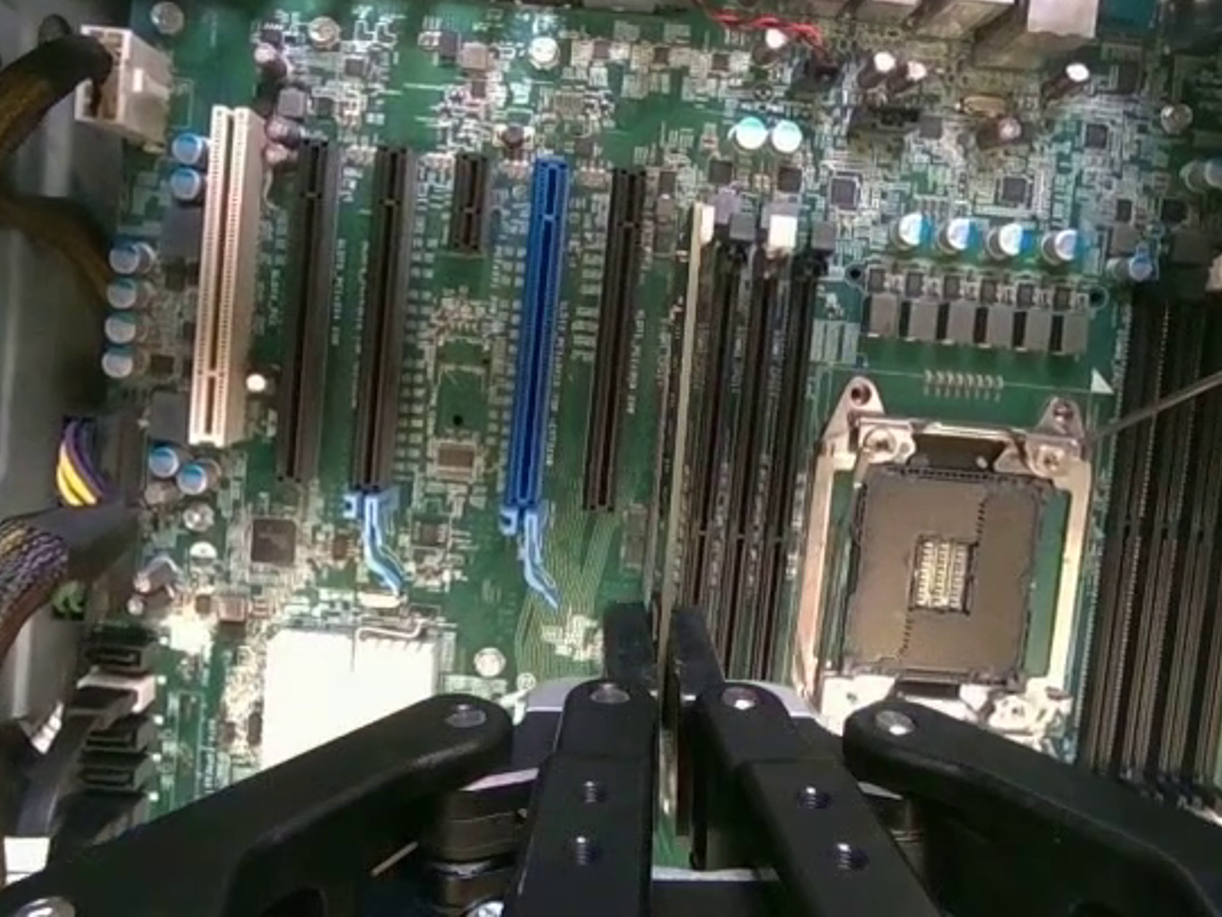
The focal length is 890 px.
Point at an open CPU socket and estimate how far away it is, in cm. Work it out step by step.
Pixel: (947, 565)
Endpoints: (802, 551), (1079, 576)
Apparent size = √((1079 − 802)² + (576 − 551)²) = 278 px
Physical size ≈ 7.8 cm
Distance = focal length × physical size ÷ apparent size = 890 × 7.8 ÷ 278 = 25.0 cm
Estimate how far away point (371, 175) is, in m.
0.234
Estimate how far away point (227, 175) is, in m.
0.219
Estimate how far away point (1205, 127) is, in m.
0.236
